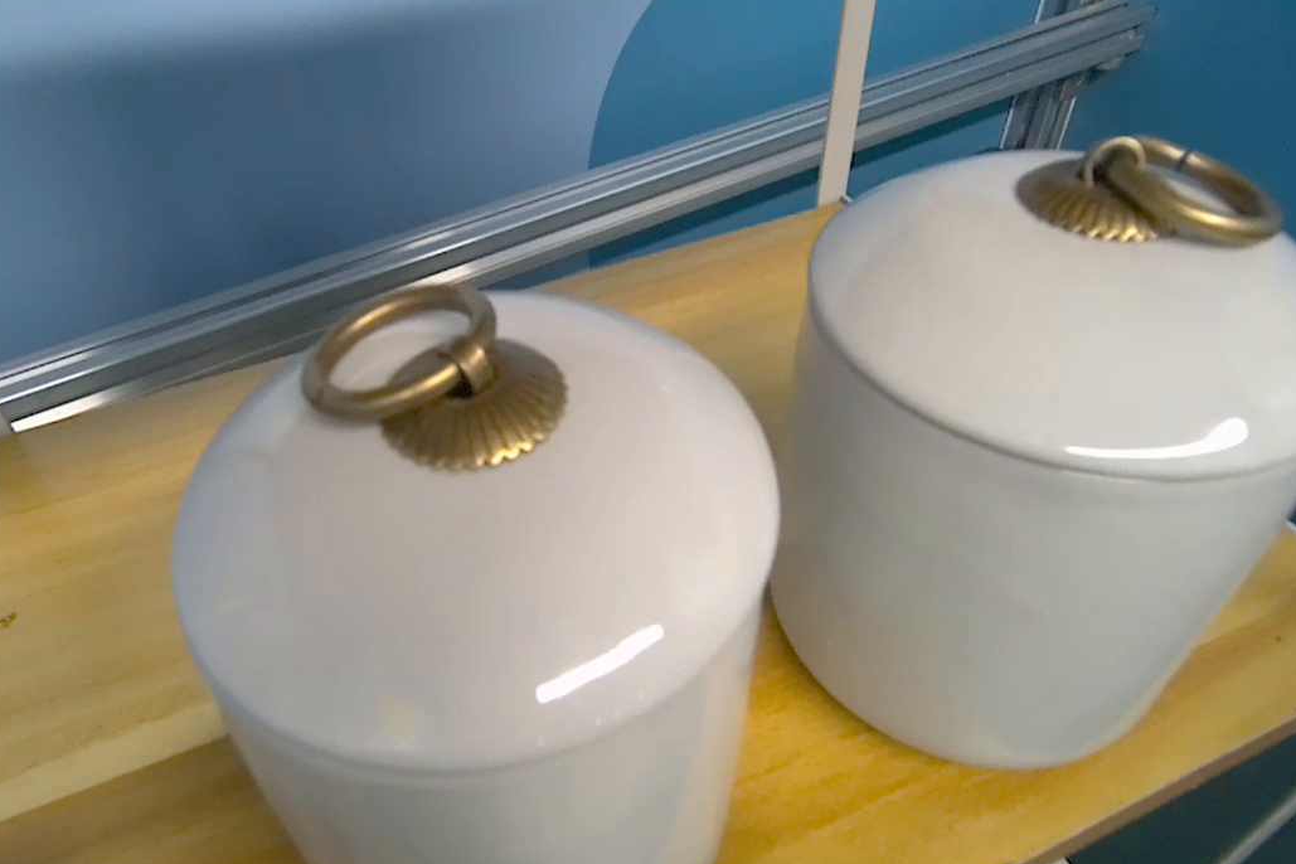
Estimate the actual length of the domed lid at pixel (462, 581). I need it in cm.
7.1cm

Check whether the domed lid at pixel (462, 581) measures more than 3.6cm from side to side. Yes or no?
yes

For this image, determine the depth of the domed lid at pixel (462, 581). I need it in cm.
8.6cm

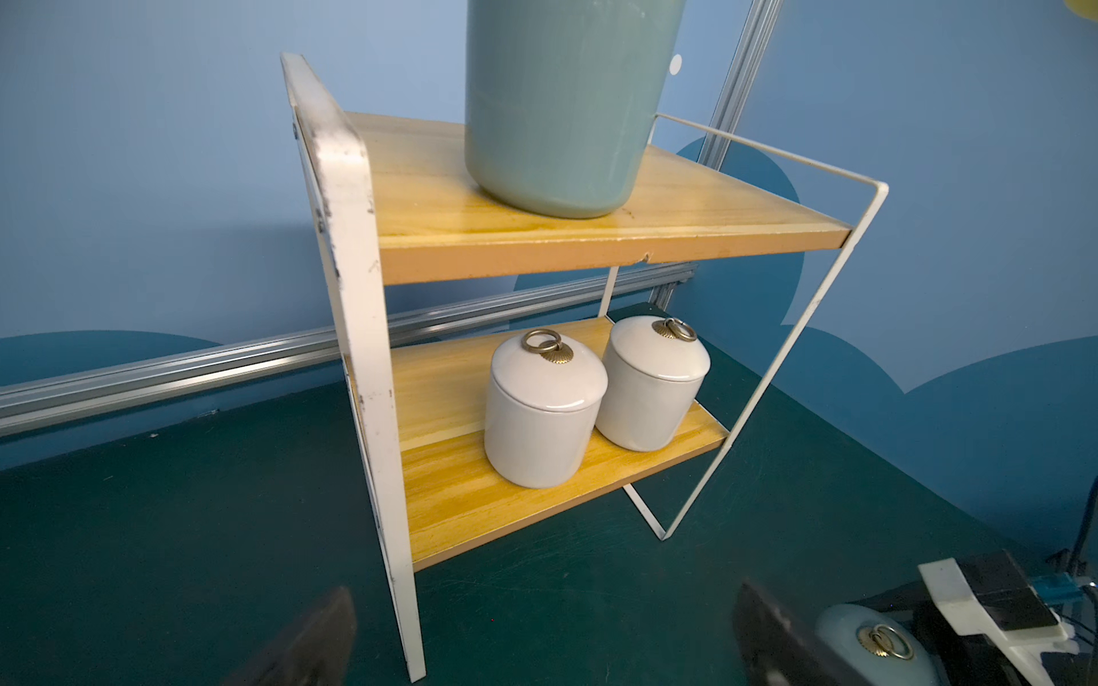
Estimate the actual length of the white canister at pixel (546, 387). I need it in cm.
9.5cm

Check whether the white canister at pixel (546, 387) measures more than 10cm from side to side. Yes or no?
no

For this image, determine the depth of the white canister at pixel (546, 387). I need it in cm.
21.8cm

